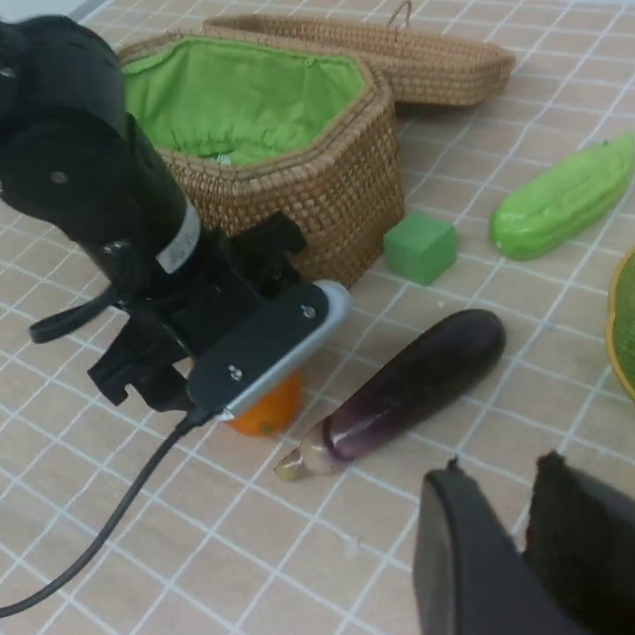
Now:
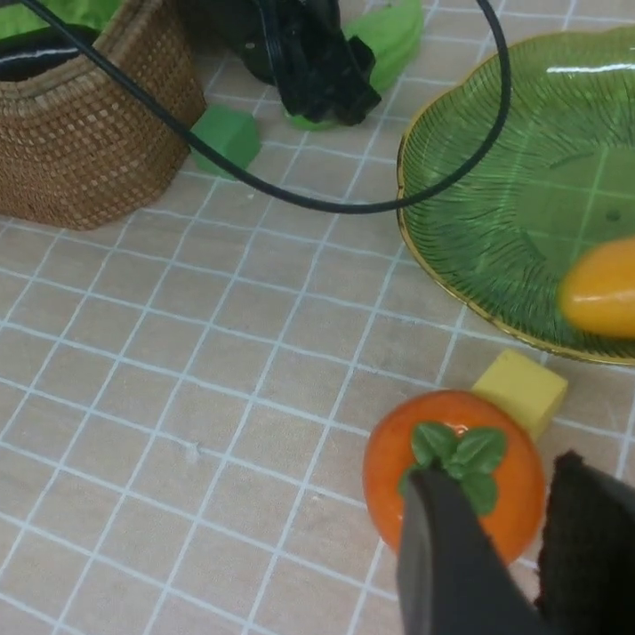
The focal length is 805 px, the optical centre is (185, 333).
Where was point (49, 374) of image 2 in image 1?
[212, 442]
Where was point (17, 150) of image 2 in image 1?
[222, 226]
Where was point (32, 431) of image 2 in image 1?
[189, 494]
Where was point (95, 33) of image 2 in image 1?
[311, 133]
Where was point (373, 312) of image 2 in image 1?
[566, 438]
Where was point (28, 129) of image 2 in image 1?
[237, 208]
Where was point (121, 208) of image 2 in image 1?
hidden
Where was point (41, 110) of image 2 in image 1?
[253, 192]
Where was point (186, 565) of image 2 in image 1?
out of view
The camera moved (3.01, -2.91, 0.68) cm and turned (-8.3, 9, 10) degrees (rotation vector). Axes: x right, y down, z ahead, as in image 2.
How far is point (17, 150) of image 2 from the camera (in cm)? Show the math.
Same point in image 1: (222, 226)
Lens distortion: small
With the camera's turn undone = (222, 226) rotated by (8.3, -9, -10) degrees = (64, 110)
Parallax in x = 64 - 17 = 47 px
Pixels from centre = 64 - 185 = -121 px
Depth = (focal length * move right - pixels from centre * move ahead) / parallax = (805 * 3.01 - (-121) * 0.68) / 47 = (2423.05 - (-82.28)) / 47 = 2505.33 / 47 = 53.3 cm
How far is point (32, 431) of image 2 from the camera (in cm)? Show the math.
Same point in image 1: (189, 494)
Lens distortion: small
With the camera's turn undone = (189, 494) rotated by (8.3, -9, -10) degrees = (81, 384)
Parallax in x = 81 - 32 = 49 px
Pixels from centre = 81 - 185 = -104 px
Depth = (focal length * move right - pixels from centre * move ahead) / parallax = (805 * 3.01 - (-104) * 0.68) / 49 = (2423.05 - (-70.72)) / 49 = 2493.77 / 49 = 50.9 cm
